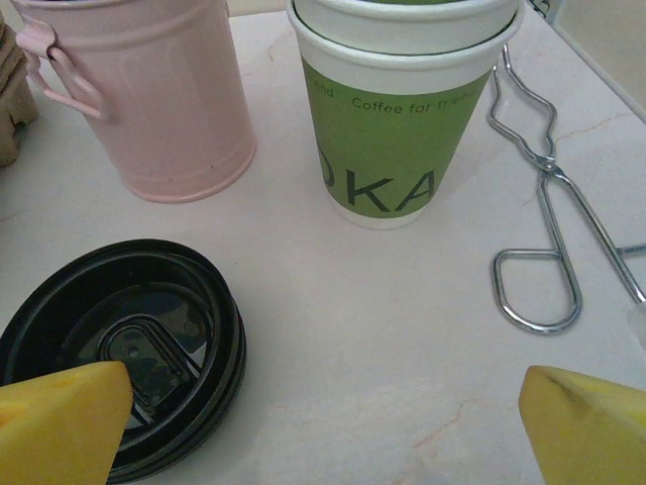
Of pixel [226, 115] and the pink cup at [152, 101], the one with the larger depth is pixel [226, 115].
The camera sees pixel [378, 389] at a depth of 17 centimeters.
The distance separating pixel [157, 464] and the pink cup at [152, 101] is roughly 15 centimeters.
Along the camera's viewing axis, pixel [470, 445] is 16 centimeters out.
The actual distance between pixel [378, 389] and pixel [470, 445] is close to 4 centimeters.
